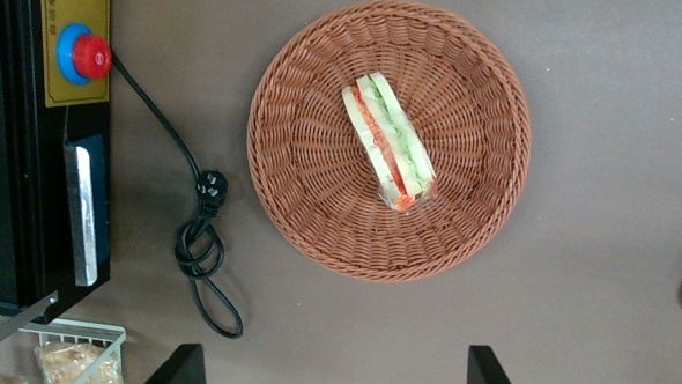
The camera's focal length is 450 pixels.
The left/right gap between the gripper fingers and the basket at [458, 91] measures 11 cm to the right.
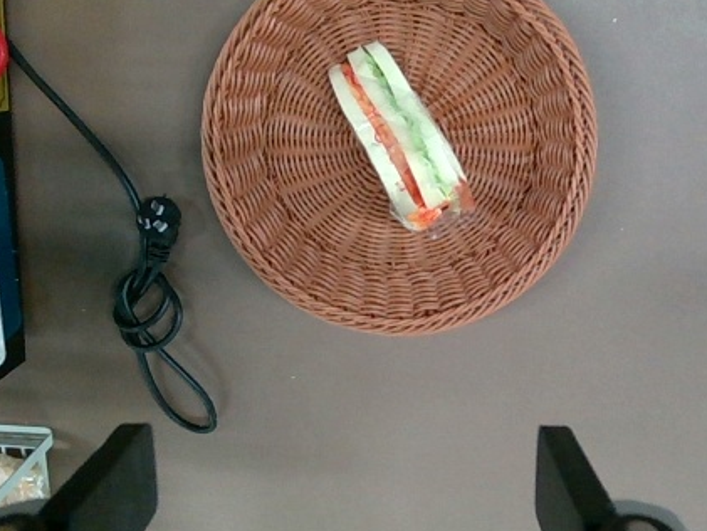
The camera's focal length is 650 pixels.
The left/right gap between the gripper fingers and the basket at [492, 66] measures 9 cm to the right.
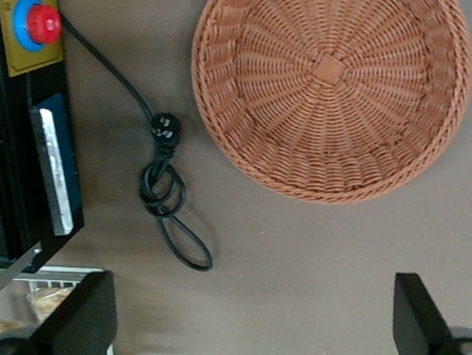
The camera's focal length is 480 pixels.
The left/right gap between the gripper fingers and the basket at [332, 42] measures 6 cm to the right.
